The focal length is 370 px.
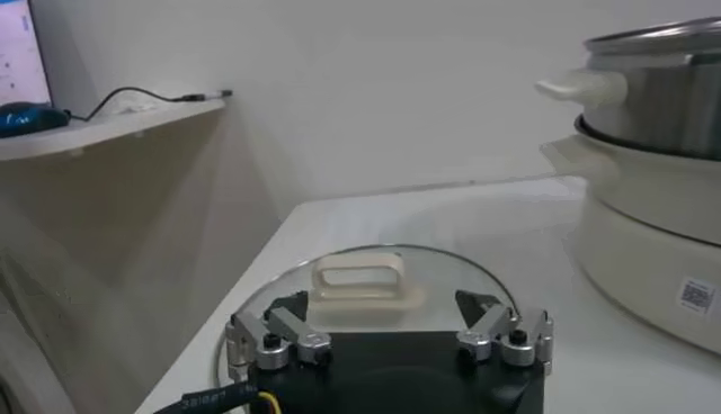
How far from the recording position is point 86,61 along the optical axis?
666mm

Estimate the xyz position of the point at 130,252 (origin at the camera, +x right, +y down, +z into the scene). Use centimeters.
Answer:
(-50.4, 9.1, 79.1)

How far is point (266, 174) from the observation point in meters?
0.698

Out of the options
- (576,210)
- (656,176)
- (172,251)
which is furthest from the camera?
(172,251)

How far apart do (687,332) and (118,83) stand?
859mm

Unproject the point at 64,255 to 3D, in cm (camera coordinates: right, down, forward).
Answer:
(-66.6, 10.1, 81.4)

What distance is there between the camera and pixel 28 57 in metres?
0.626

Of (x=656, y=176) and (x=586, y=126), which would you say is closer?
(x=656, y=176)

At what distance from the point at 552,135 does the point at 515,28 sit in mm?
180

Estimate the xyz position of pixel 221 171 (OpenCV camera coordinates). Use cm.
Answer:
(-27.3, -7.5, 70.6)

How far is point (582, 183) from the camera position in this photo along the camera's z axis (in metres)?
0.580

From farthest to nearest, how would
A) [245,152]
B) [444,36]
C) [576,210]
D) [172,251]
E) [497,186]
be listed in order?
[172,251]
[245,152]
[497,186]
[444,36]
[576,210]

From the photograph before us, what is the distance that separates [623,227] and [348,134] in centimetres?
45.5

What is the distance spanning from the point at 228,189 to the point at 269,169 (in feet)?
0.319

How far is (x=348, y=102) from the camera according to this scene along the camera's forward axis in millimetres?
634

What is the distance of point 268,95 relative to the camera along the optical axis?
0.646 metres

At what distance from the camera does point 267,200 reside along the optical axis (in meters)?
0.717

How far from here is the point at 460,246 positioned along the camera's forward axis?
1.521 ft

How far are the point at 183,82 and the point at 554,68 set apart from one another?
62.7 cm

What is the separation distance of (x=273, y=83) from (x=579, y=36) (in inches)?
19.34

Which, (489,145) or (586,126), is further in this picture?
(489,145)

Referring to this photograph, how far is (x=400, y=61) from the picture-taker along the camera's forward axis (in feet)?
1.965

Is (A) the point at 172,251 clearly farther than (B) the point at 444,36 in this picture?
Yes
